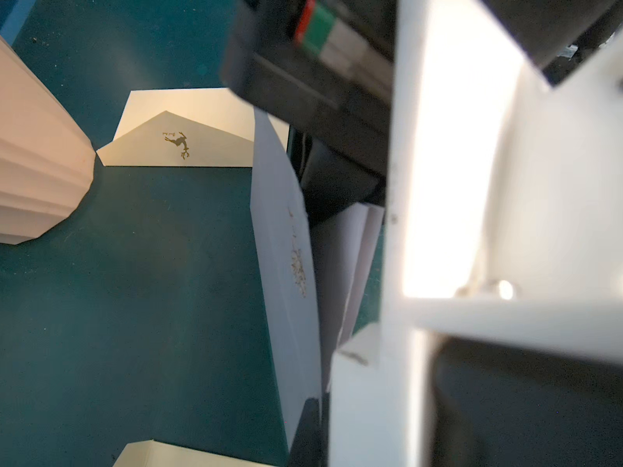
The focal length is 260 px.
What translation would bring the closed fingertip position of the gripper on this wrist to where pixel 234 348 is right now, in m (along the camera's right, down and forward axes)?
(-0.070, 0.038, 0.132)

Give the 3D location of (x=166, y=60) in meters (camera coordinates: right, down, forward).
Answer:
(-0.196, -0.219, 0.376)

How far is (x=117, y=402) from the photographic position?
0.715 feet

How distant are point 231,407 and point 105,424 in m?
0.107

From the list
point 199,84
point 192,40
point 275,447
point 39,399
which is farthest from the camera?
point 192,40

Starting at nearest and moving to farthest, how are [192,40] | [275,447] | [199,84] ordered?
[275,447] → [199,84] → [192,40]

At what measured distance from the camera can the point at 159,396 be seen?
216mm

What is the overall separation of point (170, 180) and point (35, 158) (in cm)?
10.2

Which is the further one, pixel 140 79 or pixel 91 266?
pixel 140 79

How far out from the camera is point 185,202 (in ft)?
0.938

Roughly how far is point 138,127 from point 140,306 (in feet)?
0.576

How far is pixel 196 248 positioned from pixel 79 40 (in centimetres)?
39.3

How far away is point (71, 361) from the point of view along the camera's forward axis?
23.5cm

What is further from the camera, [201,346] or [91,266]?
[91,266]

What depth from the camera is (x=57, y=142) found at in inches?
9.86

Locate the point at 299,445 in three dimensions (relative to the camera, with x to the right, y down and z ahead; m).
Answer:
(-0.003, 0.053, 0.066)

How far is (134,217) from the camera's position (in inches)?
11.22

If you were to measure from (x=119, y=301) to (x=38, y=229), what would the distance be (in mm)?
114

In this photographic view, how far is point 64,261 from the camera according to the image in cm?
27.4

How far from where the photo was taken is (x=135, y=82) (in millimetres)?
367

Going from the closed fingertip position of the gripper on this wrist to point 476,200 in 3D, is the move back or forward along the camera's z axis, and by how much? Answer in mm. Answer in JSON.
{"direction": "back", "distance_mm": 45}

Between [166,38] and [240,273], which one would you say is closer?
[240,273]

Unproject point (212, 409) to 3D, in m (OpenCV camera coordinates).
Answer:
(-0.080, 0.135, 0.208)

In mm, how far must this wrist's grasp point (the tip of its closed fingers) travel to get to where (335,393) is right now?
44

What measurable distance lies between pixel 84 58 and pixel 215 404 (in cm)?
47.6

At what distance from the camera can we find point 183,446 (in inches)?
7.88

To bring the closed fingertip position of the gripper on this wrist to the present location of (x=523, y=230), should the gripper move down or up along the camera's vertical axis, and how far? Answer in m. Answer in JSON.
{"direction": "up", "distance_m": 0.057}
